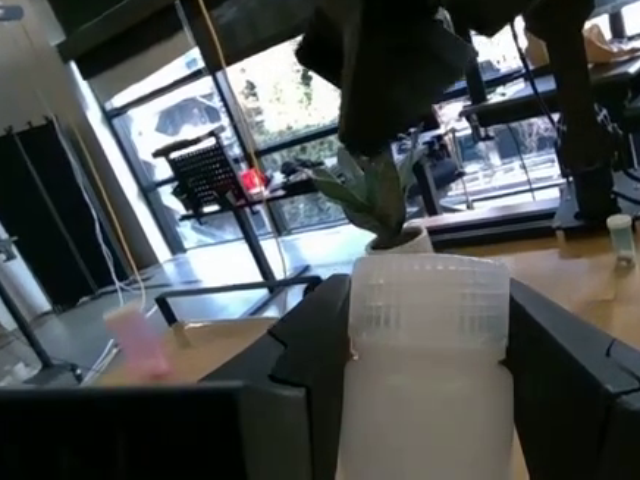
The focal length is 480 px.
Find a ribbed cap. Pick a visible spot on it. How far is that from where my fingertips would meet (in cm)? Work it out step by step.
Where the fingertips would meet: pixel (433, 303), depth ≈ 11.0 cm
Ribbed cap: pixel (429, 303), depth ≈ 8.6 cm
Ahead = object depth - fingertip depth = 8.6 - 11.0 = -2.4 cm
Right of the fingertips ≈ -0.3 cm
Down from the fingertips ≈ -0.4 cm
Straight-line distance = sqrt(ahead^2 + right^2 + down^2) = sqrt((-2.4)^2 + (-0.3)^2 + (-0.4)^2) = 2.5 cm
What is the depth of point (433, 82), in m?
0.16
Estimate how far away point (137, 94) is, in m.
4.26
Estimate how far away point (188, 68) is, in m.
4.00
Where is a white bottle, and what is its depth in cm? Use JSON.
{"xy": [429, 427], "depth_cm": 8.4}
